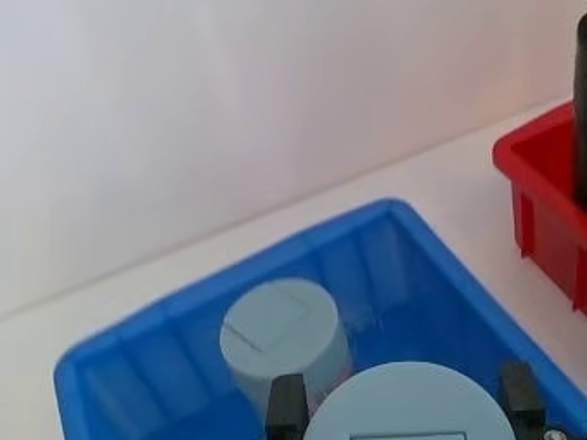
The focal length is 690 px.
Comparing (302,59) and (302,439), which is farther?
(302,59)

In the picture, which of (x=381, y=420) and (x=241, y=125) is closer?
(x=381, y=420)

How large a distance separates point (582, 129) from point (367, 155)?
17.5 cm

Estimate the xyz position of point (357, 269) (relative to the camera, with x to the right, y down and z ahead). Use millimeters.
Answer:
(33, 24, 343)

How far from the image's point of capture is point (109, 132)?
36.8 cm

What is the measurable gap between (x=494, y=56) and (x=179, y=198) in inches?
8.63

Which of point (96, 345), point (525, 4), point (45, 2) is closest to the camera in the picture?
point (96, 345)

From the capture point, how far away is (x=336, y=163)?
43.1 centimetres

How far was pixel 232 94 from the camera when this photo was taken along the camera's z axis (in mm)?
380

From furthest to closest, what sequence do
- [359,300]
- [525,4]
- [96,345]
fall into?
1. [525,4]
2. [359,300]
3. [96,345]

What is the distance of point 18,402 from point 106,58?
18.7cm

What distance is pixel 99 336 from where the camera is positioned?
0.983ft

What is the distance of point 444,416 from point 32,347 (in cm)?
30.7

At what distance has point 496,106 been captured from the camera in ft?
1.496

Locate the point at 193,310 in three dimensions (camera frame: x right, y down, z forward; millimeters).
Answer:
(-43, 39, 307)

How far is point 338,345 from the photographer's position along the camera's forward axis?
0.264 meters

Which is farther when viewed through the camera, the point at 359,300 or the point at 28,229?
the point at 28,229

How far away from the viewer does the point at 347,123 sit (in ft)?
1.369

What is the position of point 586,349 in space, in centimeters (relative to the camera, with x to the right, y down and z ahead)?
(14.6, 6.5, 33.2)

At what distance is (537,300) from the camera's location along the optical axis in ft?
1.180

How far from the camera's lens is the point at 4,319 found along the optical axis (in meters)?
0.416

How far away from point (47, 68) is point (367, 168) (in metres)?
0.201

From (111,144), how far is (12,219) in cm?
6.5
